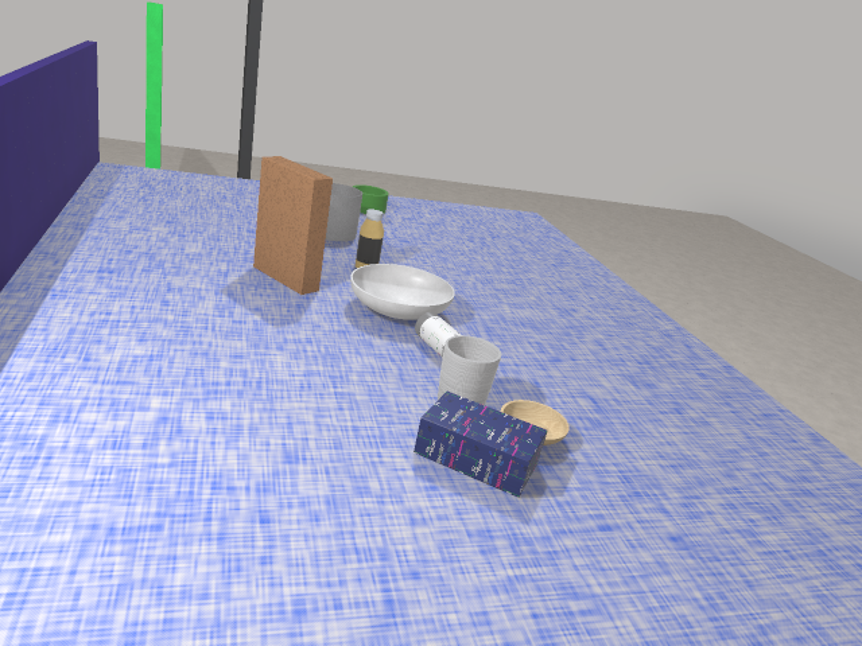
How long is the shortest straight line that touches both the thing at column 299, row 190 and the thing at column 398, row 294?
roughly 5.4 centimetres
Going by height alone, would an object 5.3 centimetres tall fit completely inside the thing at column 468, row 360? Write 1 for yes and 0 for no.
1
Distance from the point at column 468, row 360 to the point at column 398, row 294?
roughly 37.1 centimetres
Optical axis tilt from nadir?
roughly 66°
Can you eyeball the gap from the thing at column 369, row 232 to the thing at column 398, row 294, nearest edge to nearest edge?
roughly 8.4 centimetres
